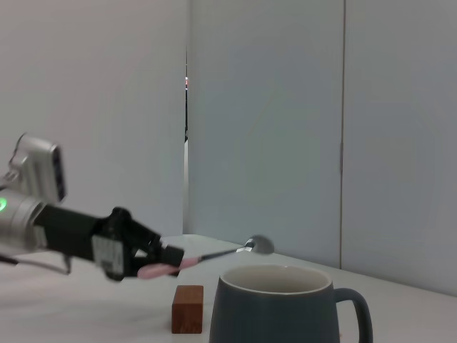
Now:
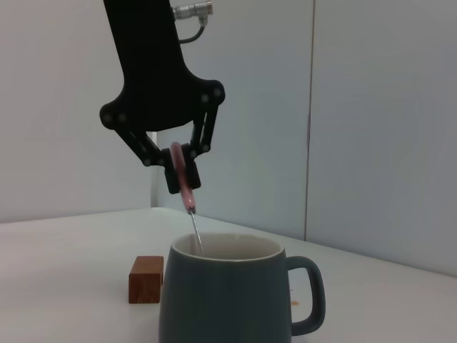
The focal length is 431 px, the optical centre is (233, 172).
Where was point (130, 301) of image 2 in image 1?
[173, 331]
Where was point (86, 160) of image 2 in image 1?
[121, 189]
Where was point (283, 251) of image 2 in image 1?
[331, 284]
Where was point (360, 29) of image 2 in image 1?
[391, 57]
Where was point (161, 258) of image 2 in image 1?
[201, 287]
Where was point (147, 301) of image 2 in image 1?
[189, 331]
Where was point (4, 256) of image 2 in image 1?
[48, 285]
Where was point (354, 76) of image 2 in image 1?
[386, 103]
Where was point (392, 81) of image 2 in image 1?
[425, 107]
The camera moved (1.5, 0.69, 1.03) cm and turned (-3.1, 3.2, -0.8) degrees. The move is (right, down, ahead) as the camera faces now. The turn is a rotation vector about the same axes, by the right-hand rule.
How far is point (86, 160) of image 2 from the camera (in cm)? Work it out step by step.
Match in image 1: (121, 189)
Lens distortion: small
With the camera's turn undone = (121, 189) rotated by (3.1, -3.2, 0.8) degrees = (95, 164)
Parallax in x = 95 - 86 = 9 px, too small to triangulate
Estimated depth ≈ 87.1 cm
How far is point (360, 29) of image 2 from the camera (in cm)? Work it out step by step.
Match in image 1: (391, 57)
Lens distortion: small
With the camera's turn undone = (391, 57) rotated by (3.1, -3.2, 0.8) degrees = (368, 36)
Parallax in x = 368 - 360 = 8 px, too small to triangulate
Estimated depth ≈ 63.9 cm
